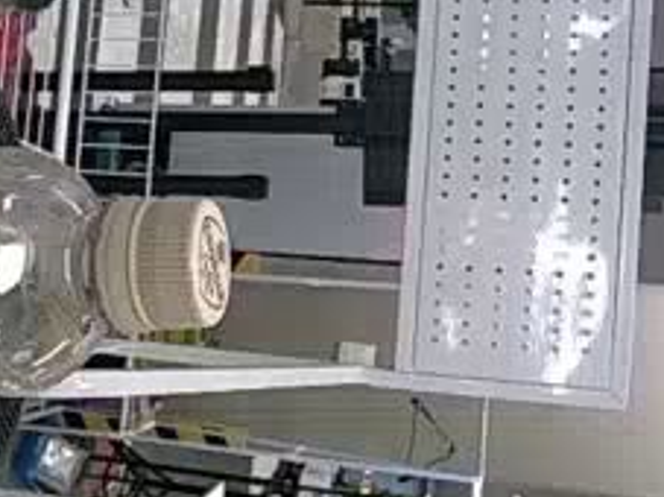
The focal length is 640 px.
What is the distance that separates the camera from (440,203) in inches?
22.99

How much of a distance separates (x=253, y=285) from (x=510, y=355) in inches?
68.87

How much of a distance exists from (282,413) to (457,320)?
5.684ft

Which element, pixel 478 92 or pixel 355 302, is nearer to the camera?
pixel 478 92

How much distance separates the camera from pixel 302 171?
7.690 feet

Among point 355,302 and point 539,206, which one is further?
point 355,302

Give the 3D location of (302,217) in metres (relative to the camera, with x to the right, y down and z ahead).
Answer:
(-0.114, -0.109, 2.315)

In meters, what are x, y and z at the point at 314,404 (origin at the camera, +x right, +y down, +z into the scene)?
(-0.067, 0.543, 2.196)

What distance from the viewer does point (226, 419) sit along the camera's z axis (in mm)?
2226

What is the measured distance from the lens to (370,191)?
164.1cm

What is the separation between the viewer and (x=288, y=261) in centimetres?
230.2

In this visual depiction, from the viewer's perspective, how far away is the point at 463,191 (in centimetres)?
58.5

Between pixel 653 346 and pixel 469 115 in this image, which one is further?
pixel 653 346

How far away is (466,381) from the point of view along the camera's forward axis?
571 millimetres

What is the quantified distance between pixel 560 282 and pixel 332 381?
21.7 centimetres

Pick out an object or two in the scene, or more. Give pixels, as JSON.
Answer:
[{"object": "cream cap", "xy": [176, 261]}]

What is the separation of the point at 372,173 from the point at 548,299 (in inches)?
41.18

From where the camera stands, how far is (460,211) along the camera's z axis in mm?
584
